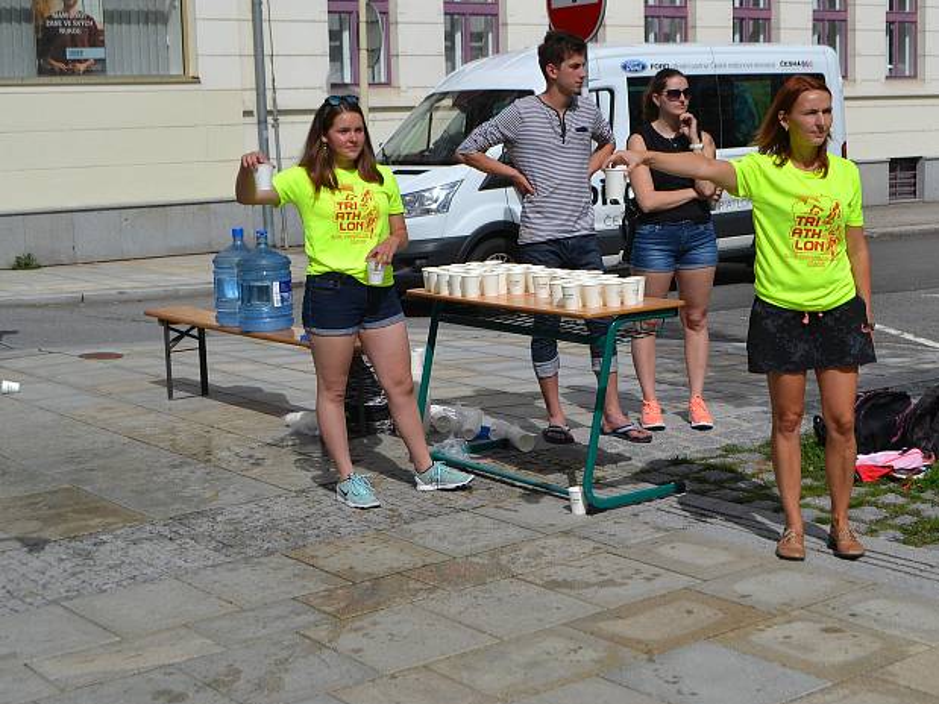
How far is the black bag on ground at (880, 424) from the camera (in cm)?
784.4
